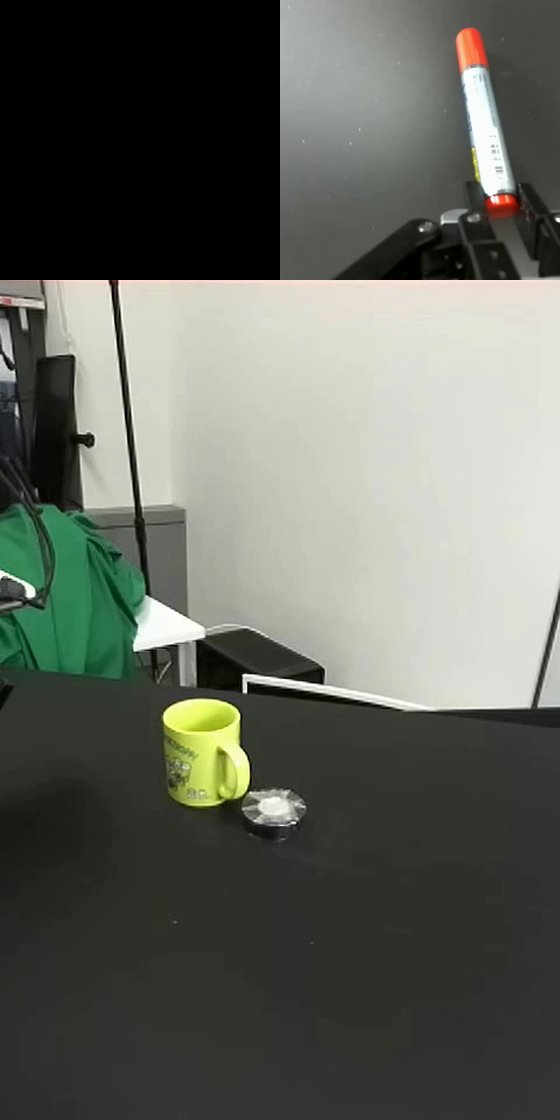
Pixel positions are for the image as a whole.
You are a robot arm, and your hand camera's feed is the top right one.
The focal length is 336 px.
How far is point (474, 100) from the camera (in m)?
0.187
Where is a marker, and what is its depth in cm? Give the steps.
Location: (488, 123)
Edge pixels: (468, 123), (498, 116)
Size in pixels = sqrt((498 - 468)^2 + (123 - 116)^2) = 31 px
Physical size: about 1.7 cm
Depth = focal length * physical size / size in pixels = 336 * 1.7 / 31 = 18.4 cm
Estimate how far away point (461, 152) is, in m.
0.226
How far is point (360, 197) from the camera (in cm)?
22.4
